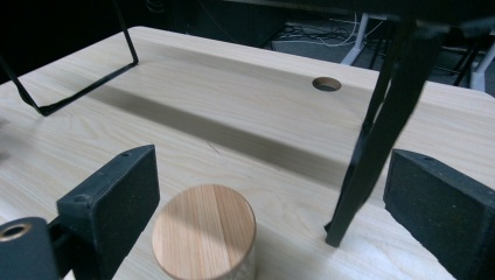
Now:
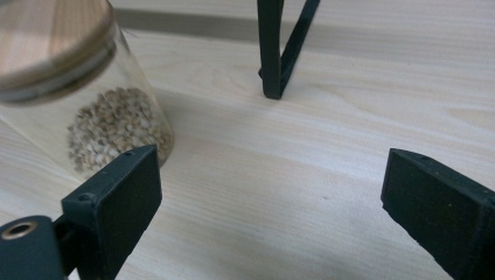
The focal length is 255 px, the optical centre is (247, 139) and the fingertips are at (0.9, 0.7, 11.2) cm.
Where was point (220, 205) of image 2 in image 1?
out of view
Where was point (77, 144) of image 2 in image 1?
out of view
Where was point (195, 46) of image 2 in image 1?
[266, 173]
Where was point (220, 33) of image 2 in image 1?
[285, 163]
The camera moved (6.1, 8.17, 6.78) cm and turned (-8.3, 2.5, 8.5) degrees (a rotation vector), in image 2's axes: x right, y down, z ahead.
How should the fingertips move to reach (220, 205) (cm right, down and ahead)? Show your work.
Same point in image 1: out of view, so can't triangulate
Depth by eye: about 13.9 cm
Right of the camera = (x - centre x) * depth / focal length = (220 - 247) * 13.9 / 255 = -1.5 cm
Down from the camera = (y - centre y) * depth / focal length = (205 - 139) * 13.9 / 255 = 3.6 cm
From the fingertips = (right, down, depth) - fingertips = (-1.5, 3.6, 13.9) - (0.9, 0.7, 11.2) = (-2.4, 2.9, 2.7) cm
Between the fingers? no
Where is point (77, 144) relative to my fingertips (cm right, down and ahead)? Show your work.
Same point in image 1: out of view, so can't triangulate
Depth by eye: about 11.8 cm
Right of the camera = (x - centre x) * depth / focal length = (77 - 247) * 11.8 / 255 = -7.9 cm
Down from the camera = (y - centre y) * depth / focal length = (144 - 139) * 11.8 / 255 = 0.2 cm
From the fingertips = (right, down, depth) - fingertips = (-7.9, 0.2, 11.8) - (0.9, 0.7, 11.2) = (-8.8, -0.5, 0.6) cm
Between the fingers? no
